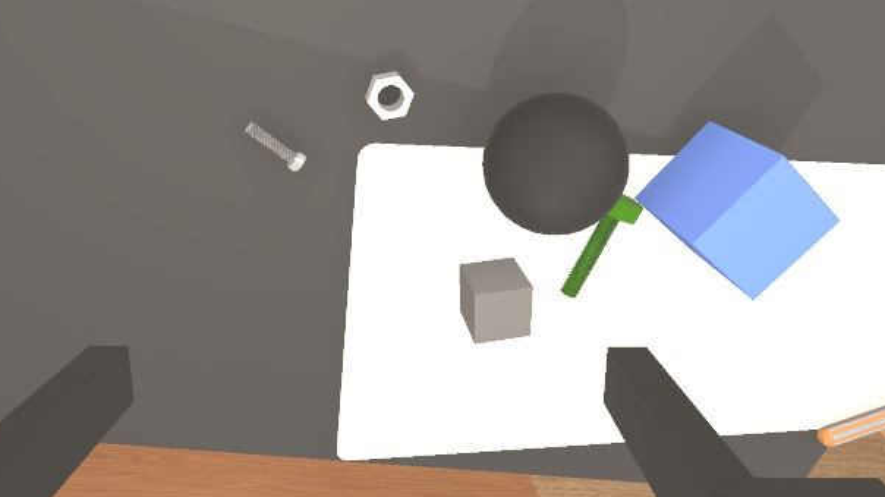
the bolt @ (x=598, y=241) forward offset from fingertips along the tool axis - 21 cm.
the ball L-R distance from jaws - Right 7 cm.
the bolt @ (x=277, y=147) lateral offset from jaws - Left 6 cm.
TCP to the nut along tool axis - 18 cm.
Hand cam up/down from the gripper's centerline for the ball - Up.
the cube @ (x=495, y=299) side relative to gripper (left/right) - Right.
left or right from the jaws to the block @ (x=737, y=207) - Right.
